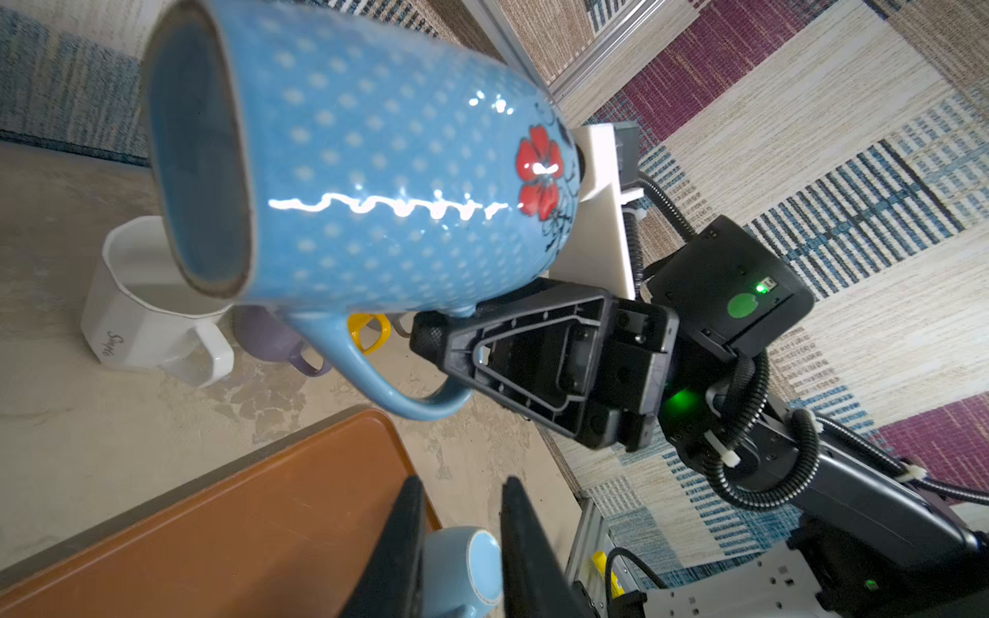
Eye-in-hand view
[request] Which answer, right or left, is the mistaken side of the gripper where the purple cup sits in the camera view?
[reply] Right.
[request] If y grows downward from the top of the photo, does the blue-and-white ceramic mug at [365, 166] have a bigger y than the purple cup?
[reply] No.
[request] From the wrist camera's view, on which side of the gripper, left or right, could another object sit while sharing the purple cup's side?
[reply] Left.
[request] Suppose one were moved onto the camera's line of sight to the other, both keeping their distances. Which of the blue-and-white ceramic mug or the purple cup would do the blocking?
[reply] The blue-and-white ceramic mug.
[request] To push the brown plastic tray at [262, 546] aside, should the gripper travel along the right or left part of the frame?
[reply] Left.
[request] With focus locked on the purple cup, does the blue-and-white ceramic mug sit in front of the focus or behind the focus?
[reply] In front of the focus.
